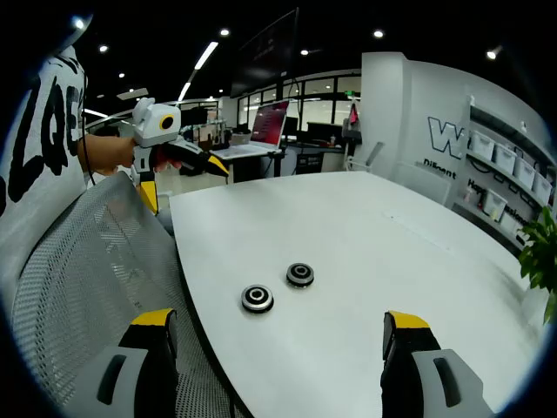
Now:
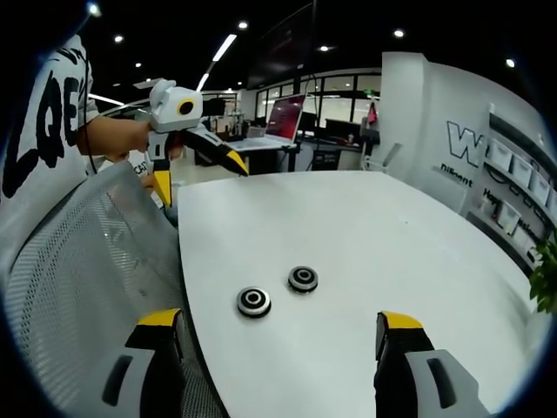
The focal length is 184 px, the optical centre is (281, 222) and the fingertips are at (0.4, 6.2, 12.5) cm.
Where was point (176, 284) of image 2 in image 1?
[173, 290]
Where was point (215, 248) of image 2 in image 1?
[213, 252]
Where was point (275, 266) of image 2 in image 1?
[271, 264]
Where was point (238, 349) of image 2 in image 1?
[246, 343]
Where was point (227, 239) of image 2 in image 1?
[224, 243]
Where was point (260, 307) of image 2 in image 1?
[264, 303]
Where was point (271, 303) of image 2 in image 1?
[273, 299]
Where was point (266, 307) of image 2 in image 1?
[269, 303]
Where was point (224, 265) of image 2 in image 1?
[224, 266]
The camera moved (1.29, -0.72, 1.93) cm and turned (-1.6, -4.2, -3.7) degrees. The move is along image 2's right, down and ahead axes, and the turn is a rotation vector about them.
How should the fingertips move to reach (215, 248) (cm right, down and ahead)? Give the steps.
Same point in image 1: (213, 252)
Lens distortion: too large to triangulate
Depth by eye ≈ 31.6 cm
Right of the camera ≈ -11.9 cm
Down from the camera ≈ 4.8 cm
Offset = (right, down, depth) - fingertips = (-11.9, 4.8, 31.6) - (0.4, 6.2, 12.5) = (-12.3, -1.4, 19.1) cm
Between the fingers? no
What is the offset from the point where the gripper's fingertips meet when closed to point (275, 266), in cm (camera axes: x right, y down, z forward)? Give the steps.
Same point in image 1: (271, 264)
Lens distortion: small
Without the rotation = (271, 264) rotated by (1.6, 4.2, 3.7) degrees = (282, 258)
Parallax in y = 258 - 266 = -8 px, too small to triangulate
Depth by eye ≈ 29.4 cm
Right of the camera = (x - centre x) · depth / focal length = (275 - 281) · 29.4 / 184 = -1.0 cm
Down from the camera = (y - centre y) · depth / focal length = (266 - 222) · 29.4 / 184 = 7.0 cm
Offset = (right, down, depth) - fingertips = (-1.0, 7.0, 29.4) - (0.4, 6.2, 12.5) = (-1.4, 0.8, 16.9) cm
Between the fingers? no
